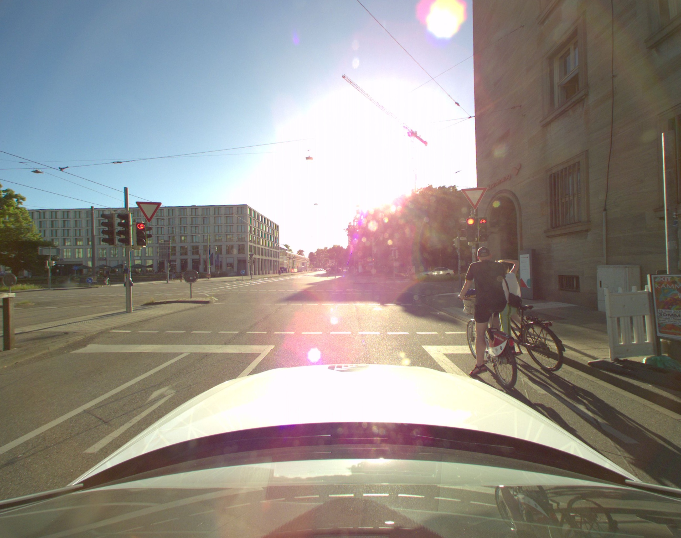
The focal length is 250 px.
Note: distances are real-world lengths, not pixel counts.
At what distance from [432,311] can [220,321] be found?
7208 millimetres

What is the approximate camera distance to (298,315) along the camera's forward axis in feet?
27.9

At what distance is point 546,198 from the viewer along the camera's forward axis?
9486 millimetres

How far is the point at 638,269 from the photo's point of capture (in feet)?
21.3

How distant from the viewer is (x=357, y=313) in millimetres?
9044

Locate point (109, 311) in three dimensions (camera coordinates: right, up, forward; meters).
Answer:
(-9.27, -1.71, 10.02)

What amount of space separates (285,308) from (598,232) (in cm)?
1053

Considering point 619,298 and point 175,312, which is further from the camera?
point 175,312

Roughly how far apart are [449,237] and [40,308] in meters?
46.8

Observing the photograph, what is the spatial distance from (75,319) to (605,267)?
1599 cm

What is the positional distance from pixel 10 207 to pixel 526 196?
70234 millimetres

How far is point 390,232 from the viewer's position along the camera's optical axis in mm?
43186

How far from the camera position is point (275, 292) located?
55.1 feet

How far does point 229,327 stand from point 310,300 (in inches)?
235

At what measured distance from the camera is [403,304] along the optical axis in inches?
445

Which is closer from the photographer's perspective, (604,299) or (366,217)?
(604,299)

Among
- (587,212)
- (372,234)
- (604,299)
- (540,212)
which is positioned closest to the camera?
(604,299)

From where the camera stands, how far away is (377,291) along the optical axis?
1741cm

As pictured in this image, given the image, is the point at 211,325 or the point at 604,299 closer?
the point at 604,299

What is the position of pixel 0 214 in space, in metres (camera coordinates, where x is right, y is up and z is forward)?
(-52.76, 8.03, 38.95)

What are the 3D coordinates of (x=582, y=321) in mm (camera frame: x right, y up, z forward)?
(5839, -1310, 6278)

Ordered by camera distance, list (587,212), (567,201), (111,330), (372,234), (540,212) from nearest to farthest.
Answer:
1. (111,330)
2. (587,212)
3. (567,201)
4. (540,212)
5. (372,234)

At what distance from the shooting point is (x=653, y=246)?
6.20 metres
